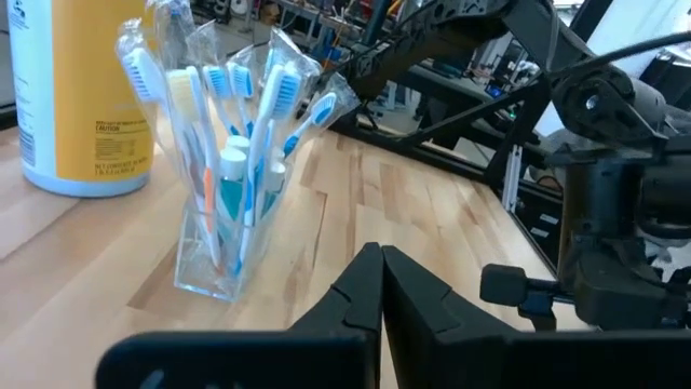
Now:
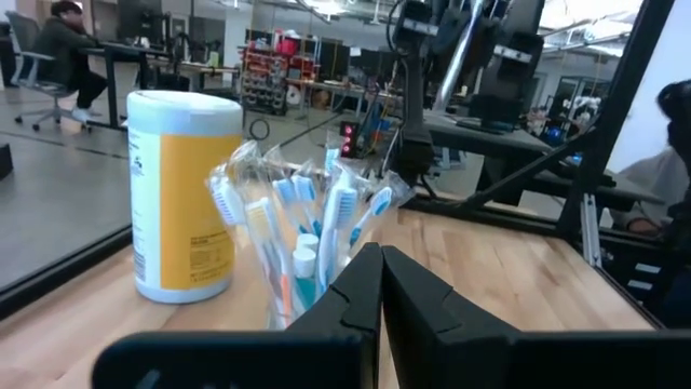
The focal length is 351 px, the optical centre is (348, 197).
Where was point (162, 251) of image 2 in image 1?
[58, 132]
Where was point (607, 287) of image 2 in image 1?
[517, 231]
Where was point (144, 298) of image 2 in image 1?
[34, 186]
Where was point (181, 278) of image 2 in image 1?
[84, 168]
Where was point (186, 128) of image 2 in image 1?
out of view
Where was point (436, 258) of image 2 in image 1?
[370, 186]
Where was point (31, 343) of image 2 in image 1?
out of view
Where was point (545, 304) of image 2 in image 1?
[463, 238]
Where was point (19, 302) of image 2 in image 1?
out of view
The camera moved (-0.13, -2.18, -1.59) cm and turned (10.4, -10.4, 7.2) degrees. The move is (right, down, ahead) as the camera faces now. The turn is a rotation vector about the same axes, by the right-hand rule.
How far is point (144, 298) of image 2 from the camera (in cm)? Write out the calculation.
Same point in image 1: (34, 186)
Lens distortion: small
Corrected for the turn = (34, 186) rotated by (-10.4, 10.4, -7.2) degrees = (134, 279)
Disparity in y = 279 - 298 = -19 px
Pixels from centre = 279 - 197 = 82 px
Depth = (focal length * move down - pixels from centre * move ahead) / disparity = (351 * (-2.18) - 82 * (-1.59)) / (-19) = (-765.18 - (-130.38)) / (-19) = -634.8 / (-19) = 33.4 cm
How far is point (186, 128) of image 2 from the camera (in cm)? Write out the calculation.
Same point in image 1: out of view, so can't triangulate
Depth by eye ≈ 29.6 cm
